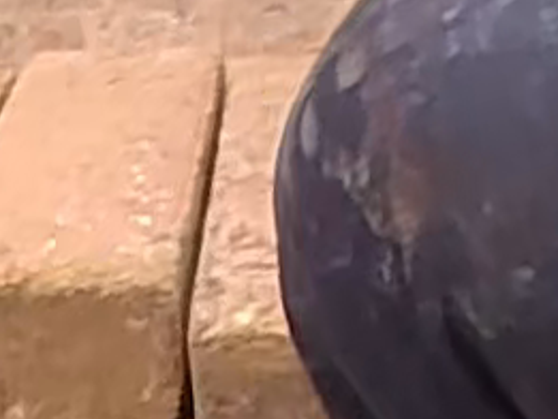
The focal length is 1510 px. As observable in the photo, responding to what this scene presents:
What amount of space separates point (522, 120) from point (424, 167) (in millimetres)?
19

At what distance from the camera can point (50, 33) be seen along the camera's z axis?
139.7cm

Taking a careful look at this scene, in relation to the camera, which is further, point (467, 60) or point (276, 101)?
point (276, 101)

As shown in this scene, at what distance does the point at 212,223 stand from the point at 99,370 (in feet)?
0.256

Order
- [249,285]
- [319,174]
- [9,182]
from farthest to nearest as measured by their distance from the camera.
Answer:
[9,182], [249,285], [319,174]

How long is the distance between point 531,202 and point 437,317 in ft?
0.096

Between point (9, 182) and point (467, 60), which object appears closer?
point (467, 60)

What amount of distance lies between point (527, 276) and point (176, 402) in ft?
1.238

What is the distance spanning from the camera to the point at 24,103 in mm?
721

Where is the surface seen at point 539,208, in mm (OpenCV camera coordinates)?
(43, 0, 260)

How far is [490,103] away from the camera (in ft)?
0.870

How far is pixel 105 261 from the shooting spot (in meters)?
0.605

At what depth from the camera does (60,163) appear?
665 millimetres

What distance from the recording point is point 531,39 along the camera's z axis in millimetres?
265

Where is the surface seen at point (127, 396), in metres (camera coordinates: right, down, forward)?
(-0.062, 0.077, 0.620)

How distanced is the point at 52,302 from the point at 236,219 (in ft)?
0.282

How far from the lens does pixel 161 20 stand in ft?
4.430

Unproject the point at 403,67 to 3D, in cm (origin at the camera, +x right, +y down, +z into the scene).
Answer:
(2.2, -2.6, 28.0)

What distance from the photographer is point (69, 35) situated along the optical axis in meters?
1.404

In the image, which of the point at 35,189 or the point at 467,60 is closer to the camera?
the point at 467,60

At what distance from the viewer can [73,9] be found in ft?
4.663

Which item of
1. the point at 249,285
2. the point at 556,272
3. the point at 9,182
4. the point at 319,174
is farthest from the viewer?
the point at 9,182

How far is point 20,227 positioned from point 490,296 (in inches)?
15.32
